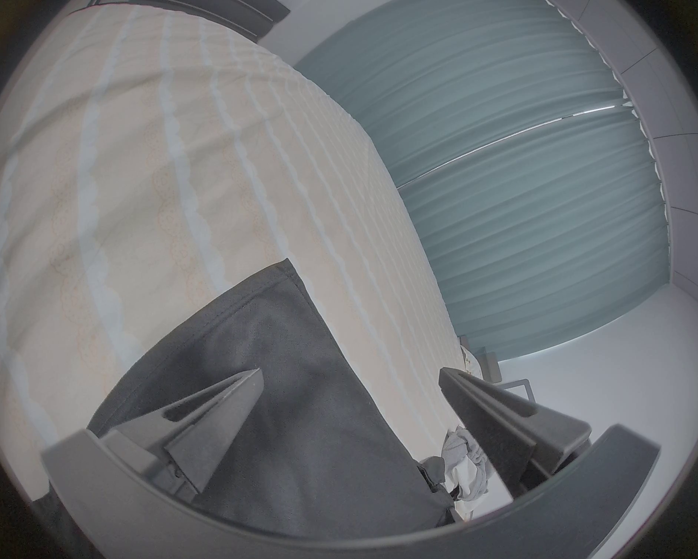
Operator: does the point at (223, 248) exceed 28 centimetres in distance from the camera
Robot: no
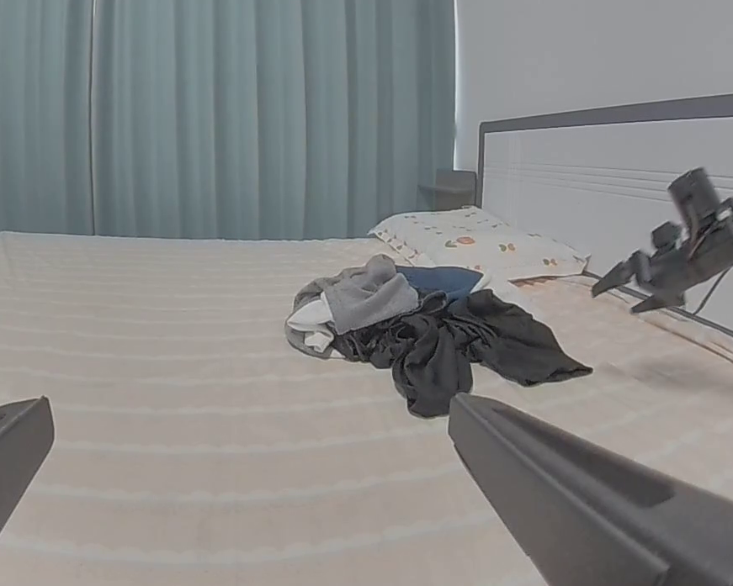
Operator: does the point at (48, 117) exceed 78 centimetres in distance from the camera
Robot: yes
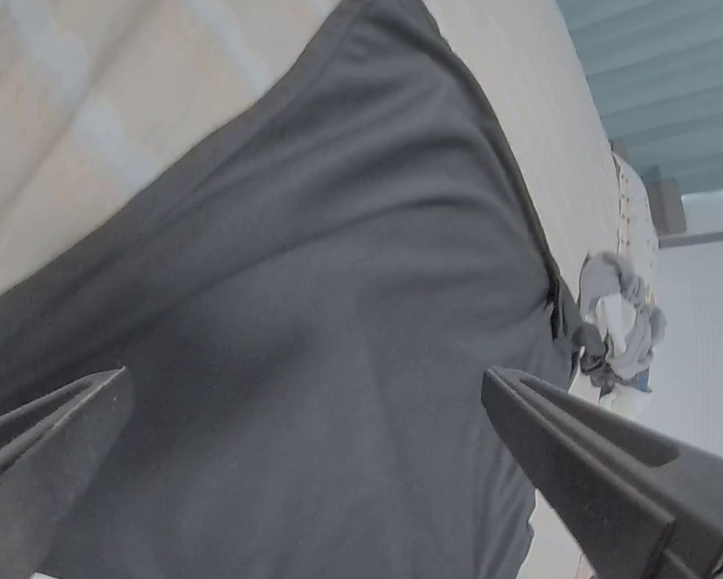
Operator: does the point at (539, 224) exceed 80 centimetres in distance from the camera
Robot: no
